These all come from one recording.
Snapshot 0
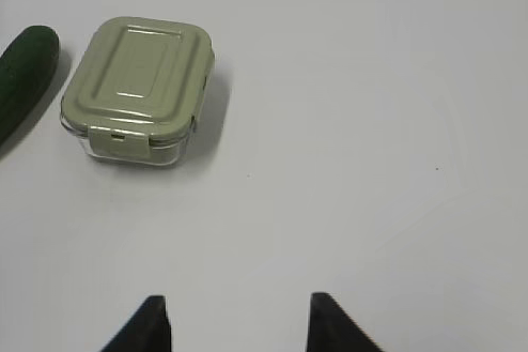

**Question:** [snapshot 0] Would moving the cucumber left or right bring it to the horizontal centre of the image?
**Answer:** right

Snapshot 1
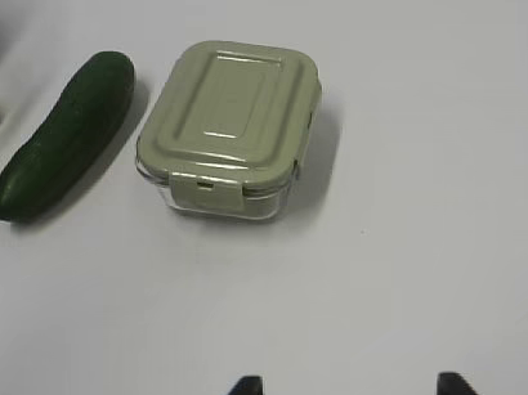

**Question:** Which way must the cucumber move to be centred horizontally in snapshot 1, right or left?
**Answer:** right

